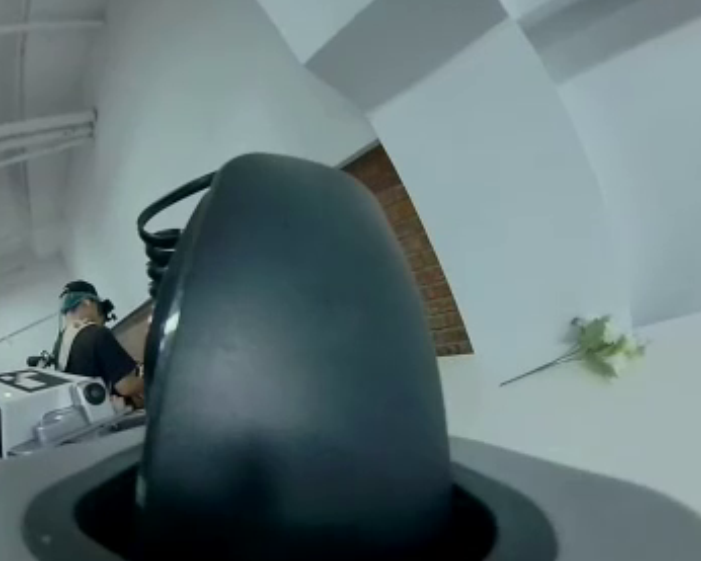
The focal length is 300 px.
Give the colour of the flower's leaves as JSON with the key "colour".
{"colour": "green"}
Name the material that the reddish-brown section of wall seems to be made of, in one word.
Brick
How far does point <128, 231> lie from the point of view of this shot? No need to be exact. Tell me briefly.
That's 122 centimeters.
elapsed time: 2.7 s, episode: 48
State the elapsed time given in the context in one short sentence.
The elapsed time is 2.7 s.
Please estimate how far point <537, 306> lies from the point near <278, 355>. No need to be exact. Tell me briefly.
Roughly 58 centimeters in a straight line.
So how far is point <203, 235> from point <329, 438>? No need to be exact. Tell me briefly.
I get 6 centimeters.
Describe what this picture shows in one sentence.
A large, smooth dark object fills the middle of a wide-angle view of a room, with a person in a dark shirt and headgear on the left and a white flower with green leaves lying on a pale surface on the right.
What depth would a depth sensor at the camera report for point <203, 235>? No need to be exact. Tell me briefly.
About 8 centimeters from the camera.
